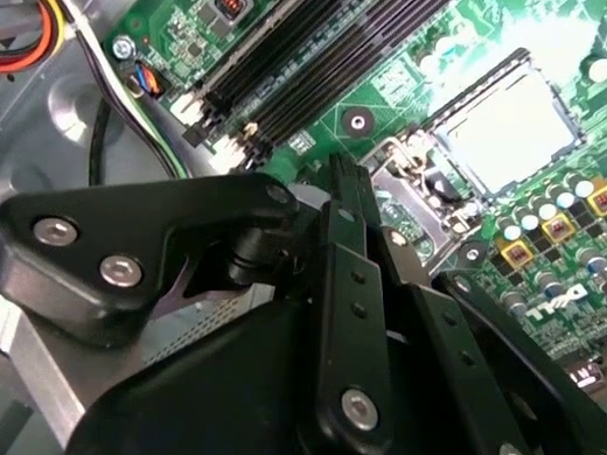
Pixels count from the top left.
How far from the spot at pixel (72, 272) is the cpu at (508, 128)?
~145 millimeters

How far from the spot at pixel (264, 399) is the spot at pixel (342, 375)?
~12 millimeters

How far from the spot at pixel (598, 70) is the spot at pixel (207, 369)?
~157 millimeters

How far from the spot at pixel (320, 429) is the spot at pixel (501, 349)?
~59 millimeters

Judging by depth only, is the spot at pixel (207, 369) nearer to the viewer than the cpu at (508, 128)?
Yes

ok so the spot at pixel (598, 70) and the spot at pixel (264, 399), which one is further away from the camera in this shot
The spot at pixel (598, 70) sits farther back.

